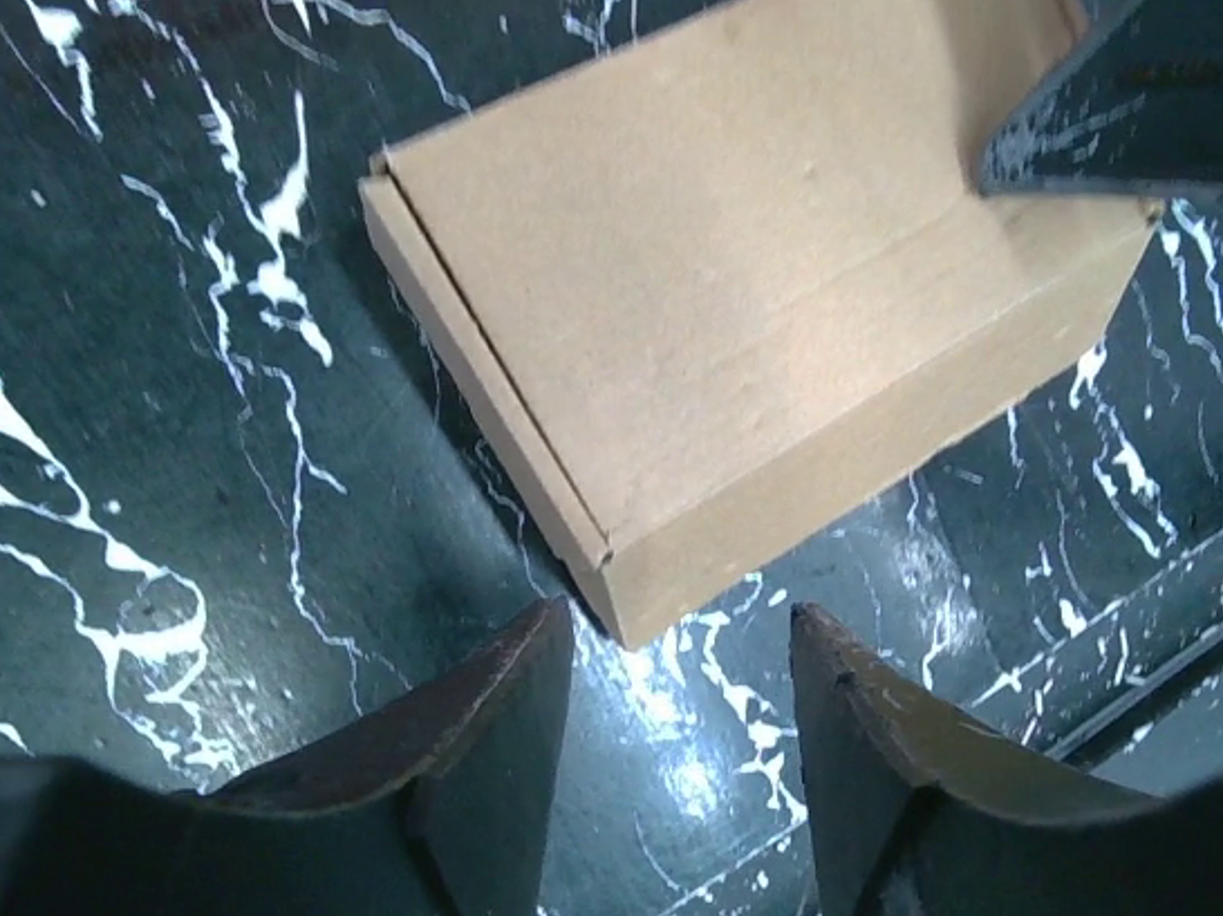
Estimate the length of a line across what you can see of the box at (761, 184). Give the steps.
Physical size ≈ 13.1 cm
Endpoints: (671, 29), (922, 460)
Size in pixels = √((922 − 671)² + (460 − 29)²) = 499 px
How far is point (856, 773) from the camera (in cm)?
9.6
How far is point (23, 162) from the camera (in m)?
0.193
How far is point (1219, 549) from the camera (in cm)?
33.2
